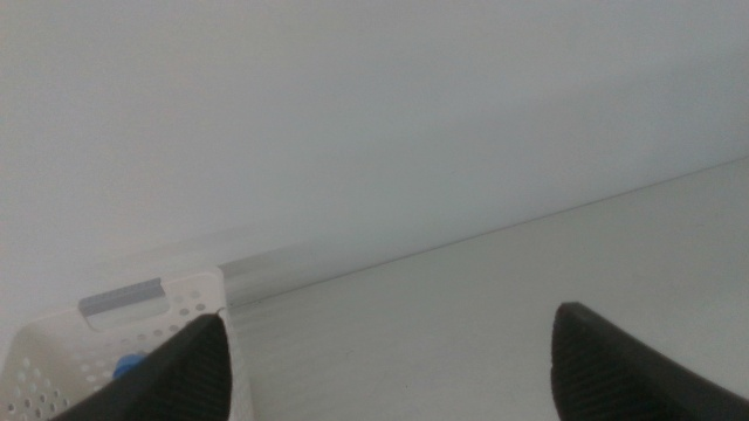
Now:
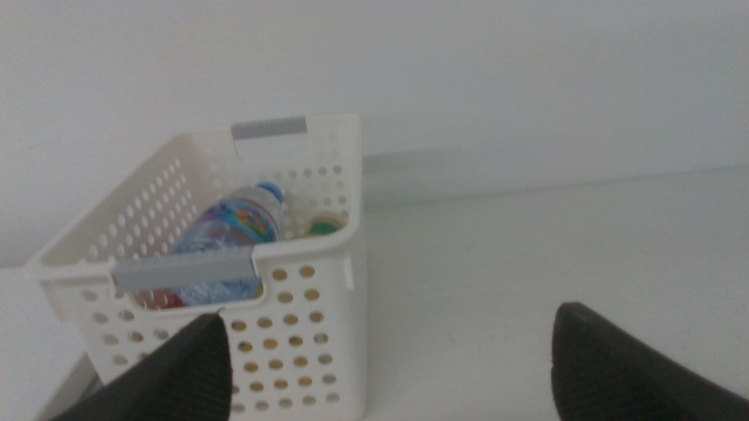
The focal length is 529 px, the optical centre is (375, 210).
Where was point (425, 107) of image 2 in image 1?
[284, 211]
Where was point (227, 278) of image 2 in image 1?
out of view
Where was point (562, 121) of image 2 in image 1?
[417, 200]
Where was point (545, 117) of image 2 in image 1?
[401, 200]
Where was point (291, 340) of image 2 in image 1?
out of view
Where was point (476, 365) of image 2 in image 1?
out of view
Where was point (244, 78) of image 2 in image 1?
[79, 225]
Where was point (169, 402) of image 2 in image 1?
on the gripper
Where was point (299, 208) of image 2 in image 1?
hidden
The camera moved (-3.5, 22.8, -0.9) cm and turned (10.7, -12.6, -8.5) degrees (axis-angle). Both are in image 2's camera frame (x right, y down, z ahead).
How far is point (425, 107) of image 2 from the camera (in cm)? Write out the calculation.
Match in image 1: (284, 211)
Lens distortion: small
Without the rotation = (284, 211) rotated by (-10.7, 12.6, 8.5) degrees = (394, 305)
Shift in y = 305 - 107 = 198 px
Pixels from centre = 305 - 210 = 95 px
Depth = (focal length * move down - pixels from centre * move ahead) / shift = (529 * 22.8 - 95 * (-0.9)) / 198 = (12061.2 - (-85.5)) / 198 = 12146.7 / 198 = 61.3 cm
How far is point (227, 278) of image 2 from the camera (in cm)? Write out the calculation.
Match in image 1: out of view, so can't triangulate
Depth by eye ~ 28.4 cm
